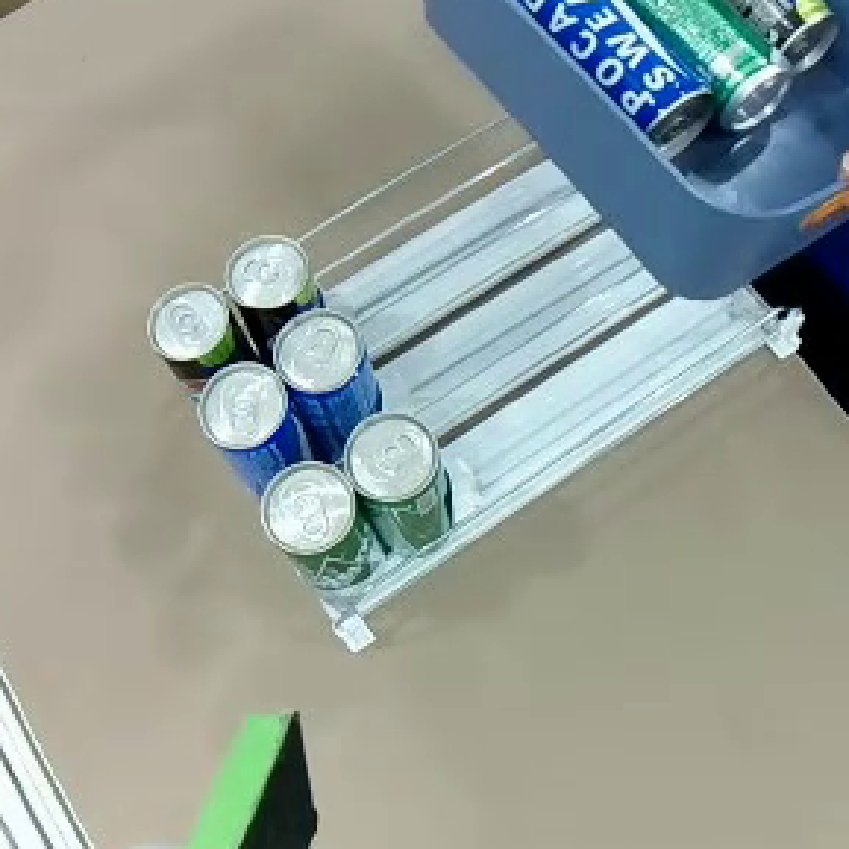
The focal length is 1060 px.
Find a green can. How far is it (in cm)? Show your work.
Position in the image: (395, 468)
Endpoints: (363, 499), (440, 463)
Apparent size = √((440 - 363)² + (499 - 463)²) = 85 px
True size ≈ 4.6 cm
Distance from the camera = focal length · true size / apparent size = 1060 · 4.6 / 85 = 57.4 cm
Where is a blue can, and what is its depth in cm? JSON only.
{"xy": [597, 30], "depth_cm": 51.2}
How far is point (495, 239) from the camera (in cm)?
76.9
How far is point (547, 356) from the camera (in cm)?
73.9
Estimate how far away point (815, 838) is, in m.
0.641
